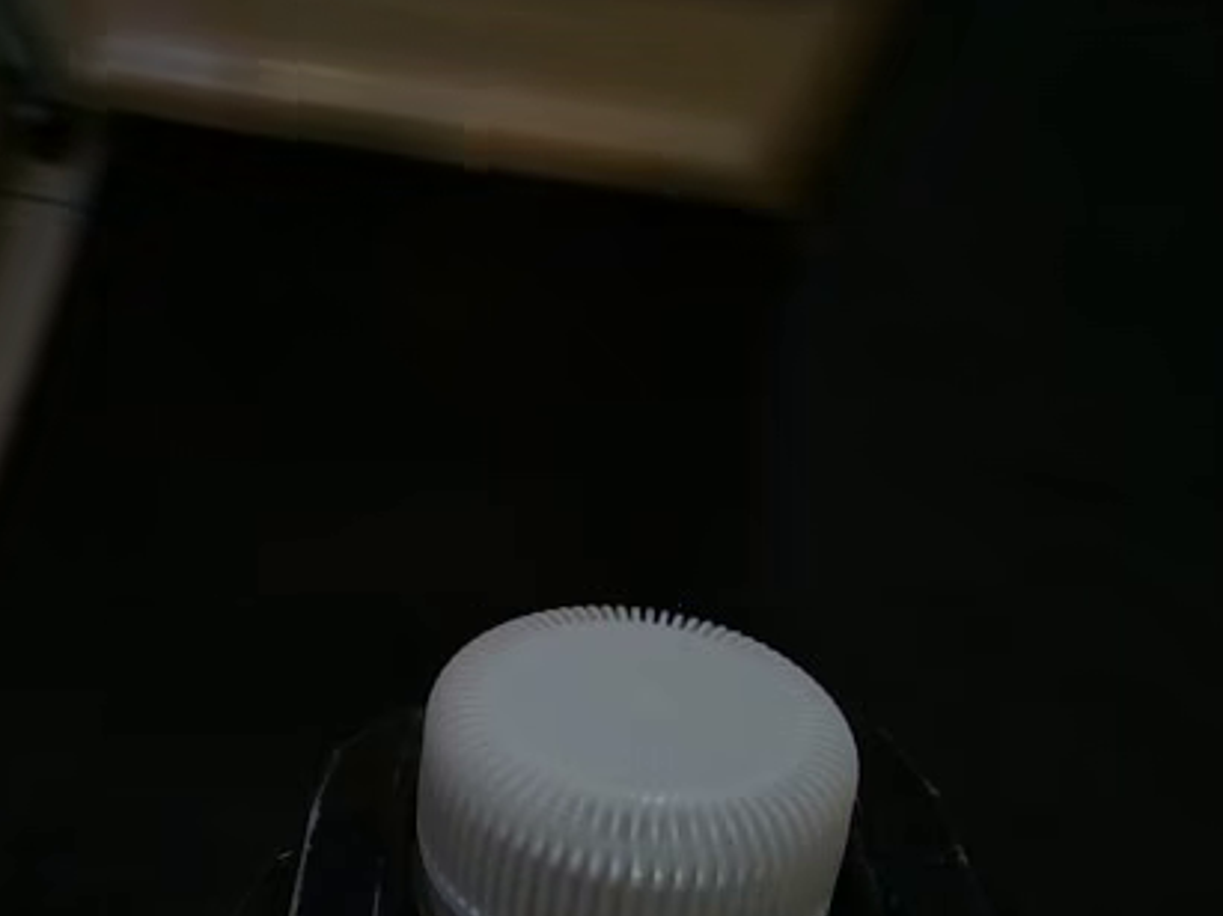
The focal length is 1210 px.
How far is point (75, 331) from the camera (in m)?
0.553
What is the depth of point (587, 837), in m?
0.064
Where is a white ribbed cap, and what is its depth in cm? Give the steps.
Pixel: (638, 780)
Edges: (421, 776), (839, 853)
Apparent span = sqrt((839 - 421)^2 + (853 - 776)^2) = 425 px
Real span: about 2.5 cm
Distance = focal length * real span / apparent span = 1210 * 2.5 / 425 = 7.1 cm
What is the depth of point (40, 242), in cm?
56.7
